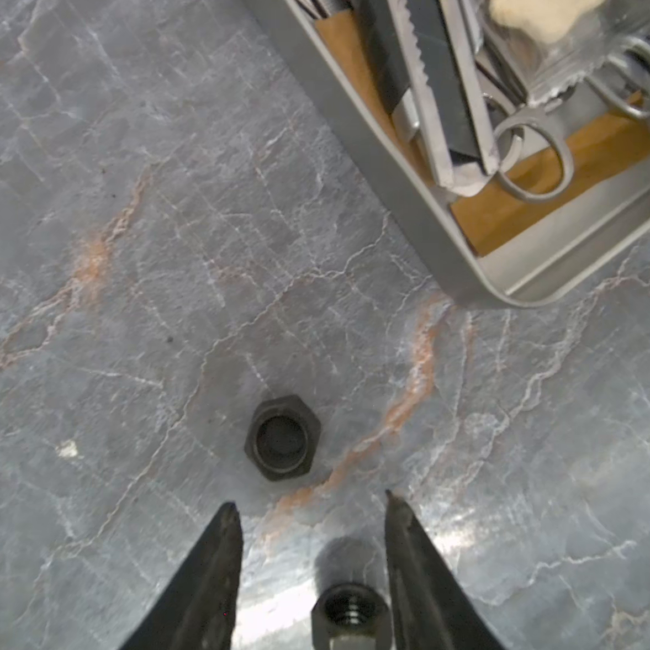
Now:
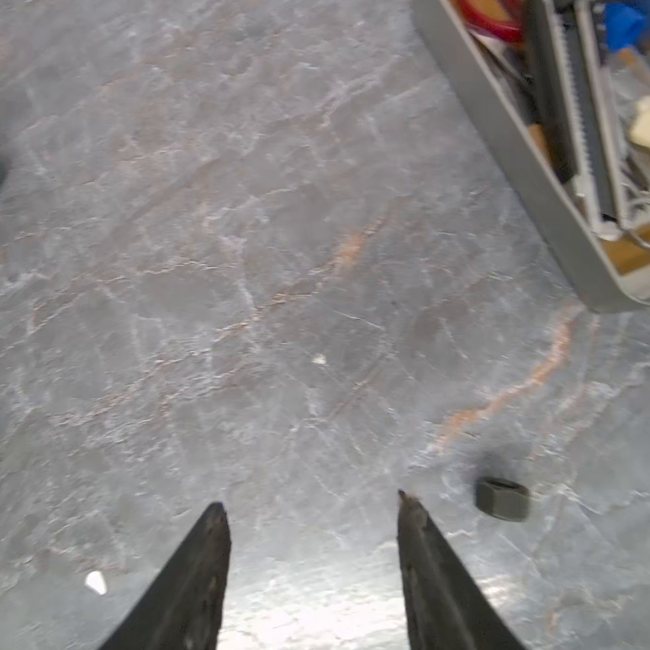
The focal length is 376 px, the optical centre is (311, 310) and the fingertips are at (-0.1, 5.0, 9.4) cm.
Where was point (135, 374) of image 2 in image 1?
out of view
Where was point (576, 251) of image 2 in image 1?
[420, 225]
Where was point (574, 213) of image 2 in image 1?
[405, 166]
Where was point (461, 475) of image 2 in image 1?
[301, 587]
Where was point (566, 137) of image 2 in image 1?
[383, 23]
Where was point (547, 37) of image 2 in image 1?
out of view
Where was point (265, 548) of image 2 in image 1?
out of view
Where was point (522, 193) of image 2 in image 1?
[339, 133]
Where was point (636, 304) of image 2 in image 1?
[512, 305]
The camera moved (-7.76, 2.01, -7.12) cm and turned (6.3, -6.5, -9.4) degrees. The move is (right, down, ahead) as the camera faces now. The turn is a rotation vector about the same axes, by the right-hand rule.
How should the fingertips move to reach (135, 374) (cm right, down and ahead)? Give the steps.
Match in image 1: out of view, so can't triangulate
Depth by eye ≈ 21.3 cm
Right of the camera ≈ -10.0 cm
Down from the camera ≈ 3.4 cm
From the fingertips = (right, down, depth) - fingertips = (-10.0, 3.4, 21.3) - (-0.1, 5.0, 9.4) = (-9.9, -1.6, 11.9) cm
Between the fingers? no
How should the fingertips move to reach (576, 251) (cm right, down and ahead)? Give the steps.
Match in image 1: (420, 225)
Lens distortion: small
Without the rotation = (420, 225) rotated by (-6.3, 6.5, 9.4) degrees = (475, 288)
Parallax in x = 475 - 576 = -101 px
Pixels from centre = 475 - 311 = 164 px
Depth = (focal length × move right - pixels from centre × move ahead) / parallax = (376 × (-7.76) - 164 × (-7.12)) / (-101) = (-2917.76 - (-1167.68)) / (-101) = -1750.08 / (-101) = 17.3 cm
Right of the camera = (x - centre x) × depth / focal length = (576 - 311) × 17.3 / 376 = 12.2 cm
Down from the camera = (y - centre y) × depth / focal length = (251 - 310) × 17.3 / 376 = -2.7 cm
From the fingertips = (right, down, depth) - fingertips = (12.2, -2.7, 17.3) - (-0.1, 5.0, 9.4) = (12.3, -7.7, 7.9) cm
Between the fingers? no
